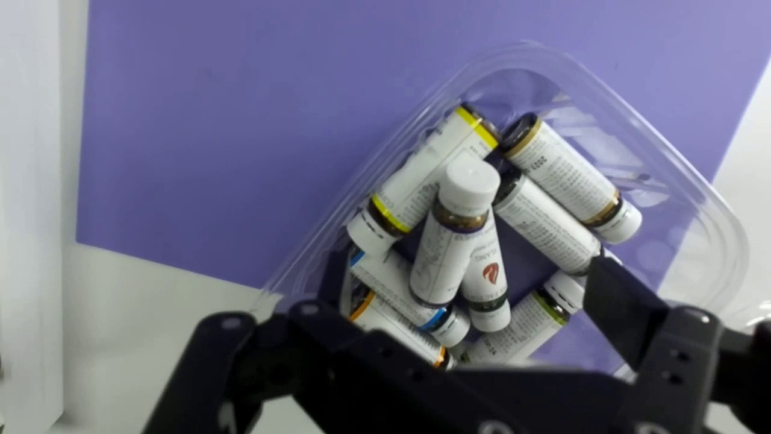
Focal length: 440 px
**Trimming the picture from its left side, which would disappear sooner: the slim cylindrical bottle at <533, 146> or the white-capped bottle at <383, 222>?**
The white-capped bottle.

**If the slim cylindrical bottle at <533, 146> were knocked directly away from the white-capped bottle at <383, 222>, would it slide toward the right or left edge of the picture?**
Right.

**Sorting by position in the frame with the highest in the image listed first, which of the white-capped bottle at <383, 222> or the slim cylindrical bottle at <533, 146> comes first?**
The slim cylindrical bottle.

